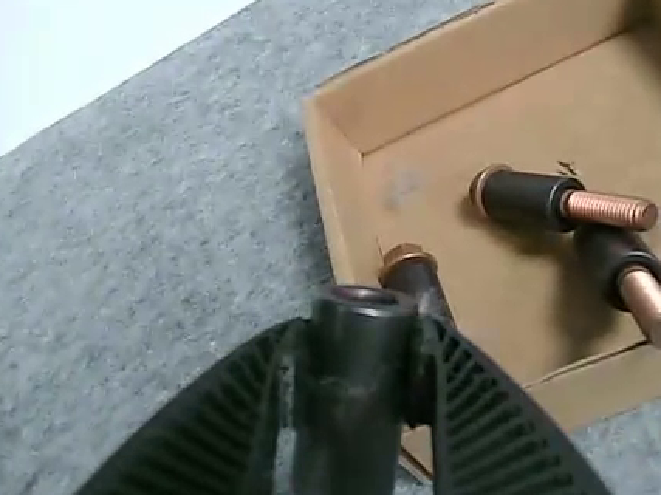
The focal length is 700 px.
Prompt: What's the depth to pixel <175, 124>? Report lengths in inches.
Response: 15.3 inches

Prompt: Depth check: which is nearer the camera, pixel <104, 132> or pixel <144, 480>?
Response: Pixel <144, 480>

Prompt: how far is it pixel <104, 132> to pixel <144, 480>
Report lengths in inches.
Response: 14.4 inches

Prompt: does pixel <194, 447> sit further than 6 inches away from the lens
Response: No

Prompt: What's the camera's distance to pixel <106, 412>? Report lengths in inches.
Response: 10.9 inches

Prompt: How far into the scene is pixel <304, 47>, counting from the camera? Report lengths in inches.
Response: 15.1 inches

